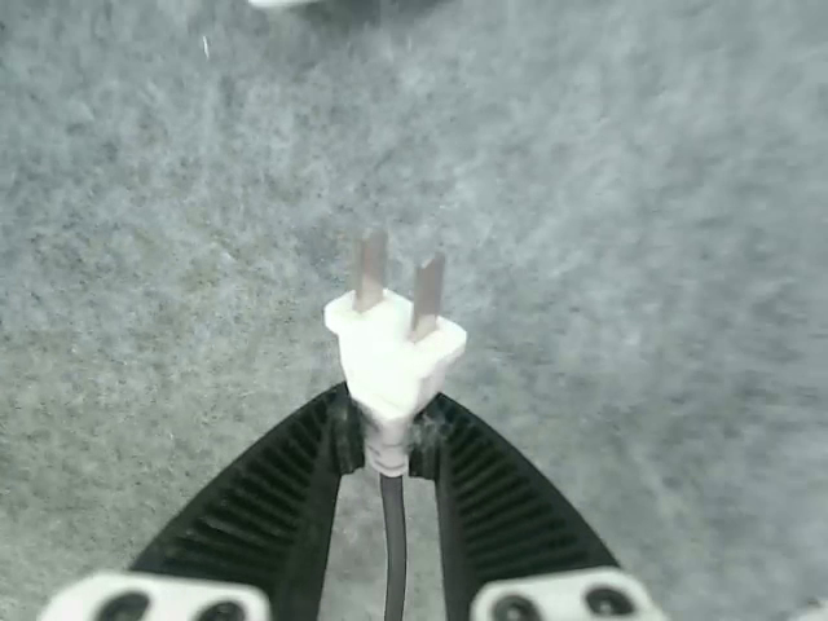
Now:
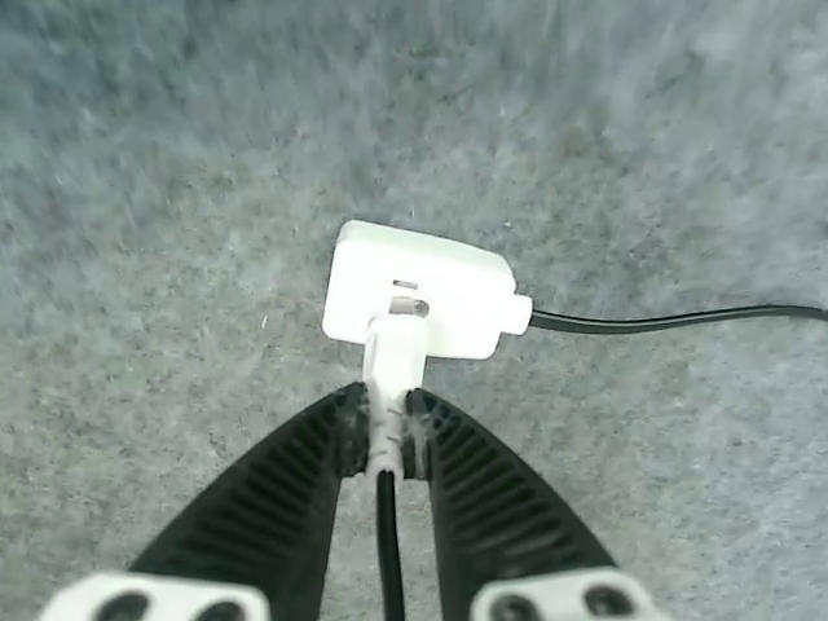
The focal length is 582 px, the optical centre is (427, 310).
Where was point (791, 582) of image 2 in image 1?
out of view
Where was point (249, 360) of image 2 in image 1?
[213, 111]
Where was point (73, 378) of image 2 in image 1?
[59, 209]
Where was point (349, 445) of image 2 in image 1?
on the gripper
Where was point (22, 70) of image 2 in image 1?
out of view
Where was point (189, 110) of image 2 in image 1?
out of view
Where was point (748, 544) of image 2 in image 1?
out of view
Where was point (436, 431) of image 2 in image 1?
on the gripper
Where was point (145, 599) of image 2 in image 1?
on the gripper
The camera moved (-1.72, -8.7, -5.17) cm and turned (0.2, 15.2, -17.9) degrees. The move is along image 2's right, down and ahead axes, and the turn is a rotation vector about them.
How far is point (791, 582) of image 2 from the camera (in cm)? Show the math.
Same point in image 1: out of view, so can't triangulate
Estimated depth ≈ 24.3 cm
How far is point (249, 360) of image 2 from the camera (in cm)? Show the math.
Same point in image 1: (213, 111)
Lens distortion: small
Corrected for the turn = (213, 111) rotated by (-0.2, -15.2, 17.9) degrees = (104, -2)
Parallax in y = -2 - 360 = -362 px
Pixels from centre = -2 - 310 = -312 px
Depth = (focal length × move down - pixels from centre × move ahead) / parallax = (582 × (-8.7) - (-312) × (-5.17)) / (-362) = (-5063.4 - 1613.04) / (-362) = -6676.44 / (-362) = 18.4 cm
